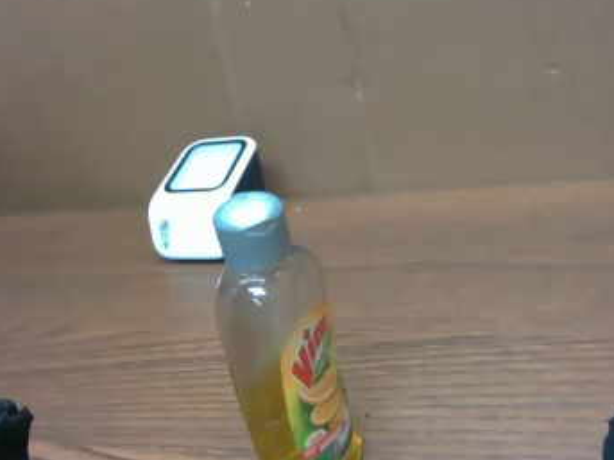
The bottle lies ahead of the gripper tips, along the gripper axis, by 141 millimetres.
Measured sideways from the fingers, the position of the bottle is 26 millimetres to the left.
